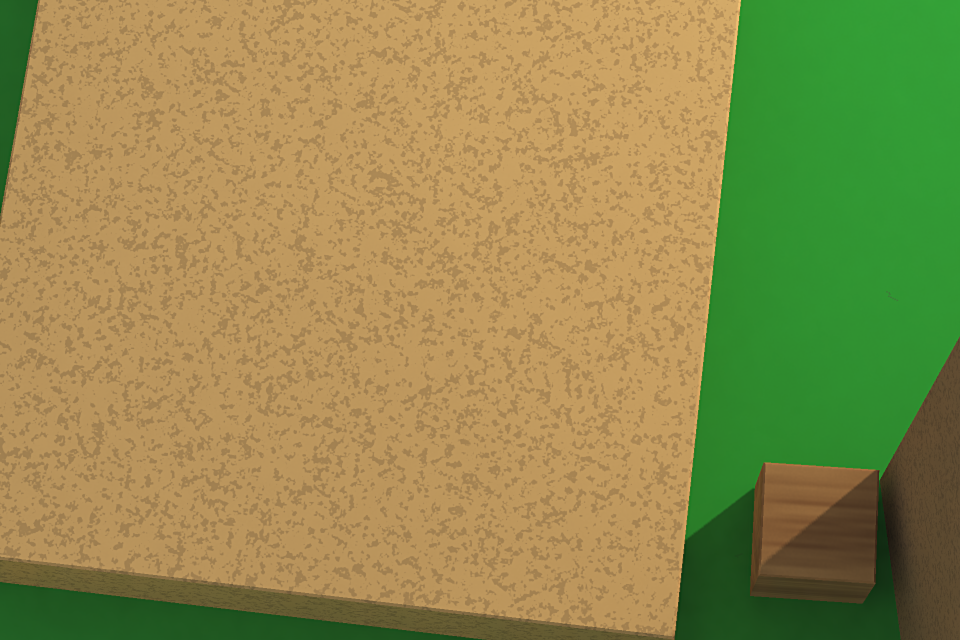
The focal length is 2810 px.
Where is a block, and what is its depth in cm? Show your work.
Location: (814, 533)
Edge pixels: (753, 528), (876, 537)
Size in pixels = sqrt((876 - 753)**2 + (537 - 528)**2) = 123 px
Actual size ~ 3.8 cm
Distance = focal length * actual size / size in pixels = 2810 * 3.8 / 123 = 86.8 cm
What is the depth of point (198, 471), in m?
0.855
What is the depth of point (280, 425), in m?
0.858
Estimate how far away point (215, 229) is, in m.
0.876
